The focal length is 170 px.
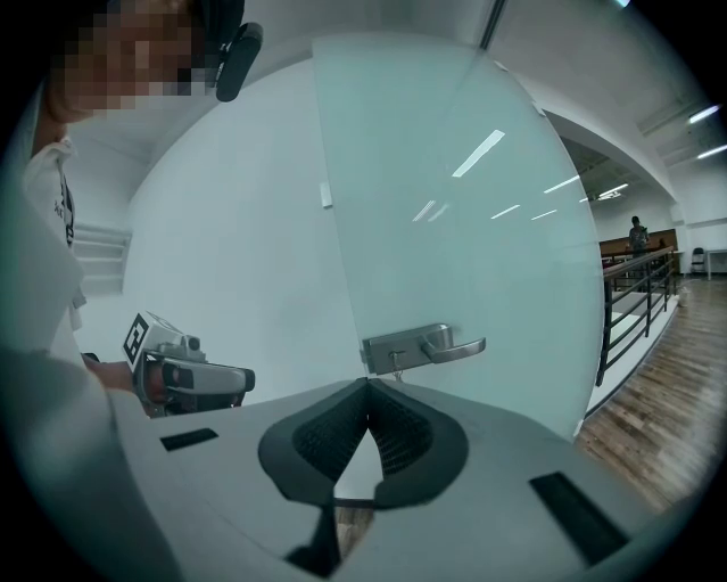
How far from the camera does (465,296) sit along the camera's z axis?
0.318 metres

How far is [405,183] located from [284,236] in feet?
0.925

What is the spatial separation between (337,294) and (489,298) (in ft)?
1.067

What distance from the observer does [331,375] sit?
36.0 cm

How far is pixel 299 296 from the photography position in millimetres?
354

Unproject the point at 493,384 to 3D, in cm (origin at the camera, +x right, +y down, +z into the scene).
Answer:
(31.4, 22.6, 32.4)

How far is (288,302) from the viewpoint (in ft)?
1.171

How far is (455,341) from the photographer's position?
32.0 cm

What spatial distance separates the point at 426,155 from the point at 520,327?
17.98 inches

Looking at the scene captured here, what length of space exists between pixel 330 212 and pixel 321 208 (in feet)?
0.078

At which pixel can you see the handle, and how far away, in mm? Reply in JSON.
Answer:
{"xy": [428, 347], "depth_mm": 294}

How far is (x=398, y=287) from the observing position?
0.322 m

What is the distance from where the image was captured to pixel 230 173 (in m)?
0.370

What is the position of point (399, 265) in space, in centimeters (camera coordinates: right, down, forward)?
(6.9, -4.8, 32.1)

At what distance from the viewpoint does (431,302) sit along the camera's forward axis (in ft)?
1.050
